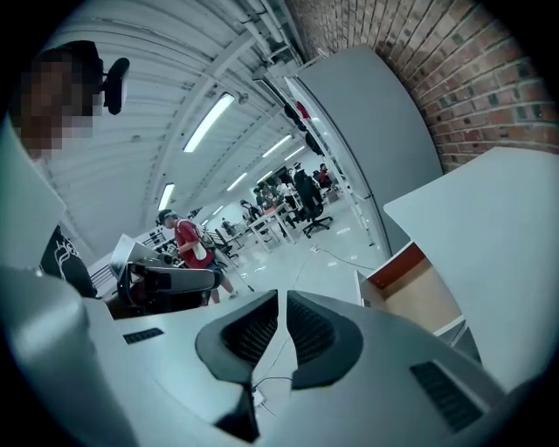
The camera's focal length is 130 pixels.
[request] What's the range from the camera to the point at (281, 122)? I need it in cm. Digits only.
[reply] 341.9
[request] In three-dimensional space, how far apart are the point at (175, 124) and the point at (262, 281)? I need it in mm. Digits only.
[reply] 2884
